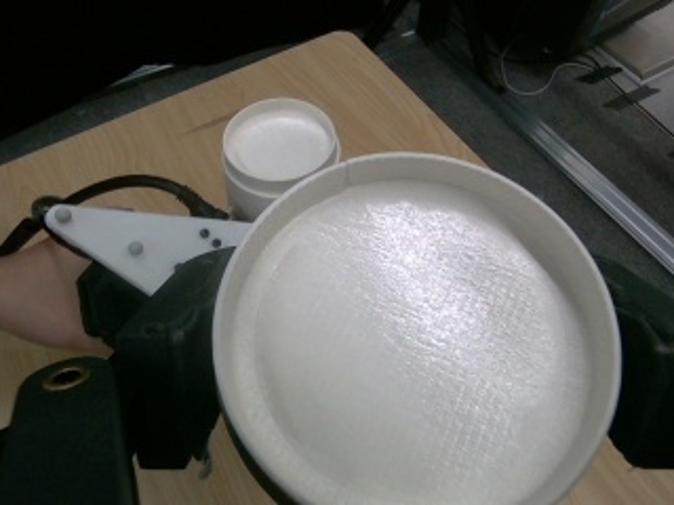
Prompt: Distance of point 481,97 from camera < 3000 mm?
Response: Yes

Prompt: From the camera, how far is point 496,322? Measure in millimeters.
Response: 79

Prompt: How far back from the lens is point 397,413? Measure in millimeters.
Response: 73

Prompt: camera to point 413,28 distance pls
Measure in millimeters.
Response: 1752

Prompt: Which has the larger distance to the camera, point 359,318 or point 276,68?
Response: point 276,68

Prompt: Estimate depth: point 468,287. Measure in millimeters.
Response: 81

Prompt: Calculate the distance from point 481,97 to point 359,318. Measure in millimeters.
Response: 1678

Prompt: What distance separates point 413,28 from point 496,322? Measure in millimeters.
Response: 1910

